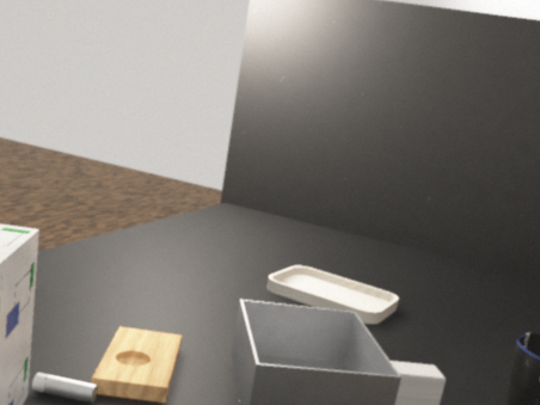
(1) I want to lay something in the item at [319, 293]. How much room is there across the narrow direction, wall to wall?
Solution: 0.10 m
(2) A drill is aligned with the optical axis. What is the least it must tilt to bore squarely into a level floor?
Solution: 80 deg
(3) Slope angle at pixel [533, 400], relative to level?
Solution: 84 deg
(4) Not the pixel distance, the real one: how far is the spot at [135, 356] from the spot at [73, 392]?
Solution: 0.09 m
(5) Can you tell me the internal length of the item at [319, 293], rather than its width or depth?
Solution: 0.16 m
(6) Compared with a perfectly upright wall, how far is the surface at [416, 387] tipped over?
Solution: 0 deg
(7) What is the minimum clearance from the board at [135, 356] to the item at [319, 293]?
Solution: 0.24 m
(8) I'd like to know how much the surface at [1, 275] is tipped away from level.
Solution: 90 deg
